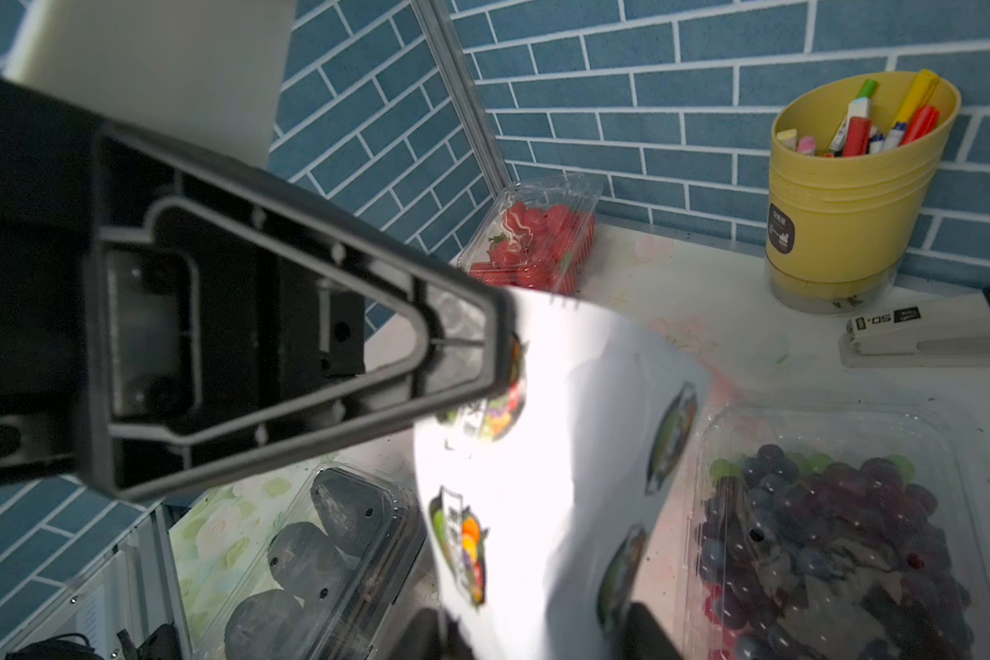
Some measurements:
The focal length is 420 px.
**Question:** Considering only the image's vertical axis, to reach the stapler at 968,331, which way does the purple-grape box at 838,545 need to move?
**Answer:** Up.

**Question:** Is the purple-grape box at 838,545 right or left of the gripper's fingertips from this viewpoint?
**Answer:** Right.

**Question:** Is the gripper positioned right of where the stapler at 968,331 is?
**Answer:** No.

